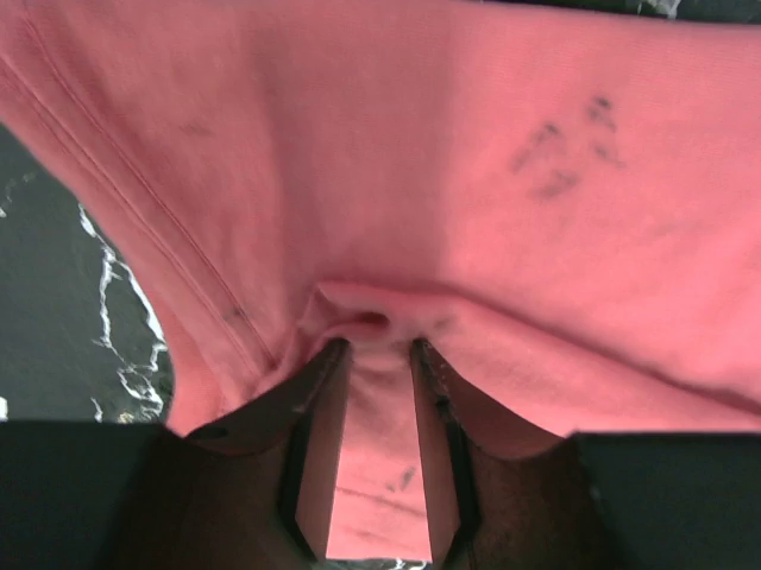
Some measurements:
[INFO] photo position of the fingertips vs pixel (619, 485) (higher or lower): higher
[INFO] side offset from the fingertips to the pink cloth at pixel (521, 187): 3.9cm right
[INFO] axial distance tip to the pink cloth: 2.0cm
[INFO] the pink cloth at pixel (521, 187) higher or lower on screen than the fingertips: higher
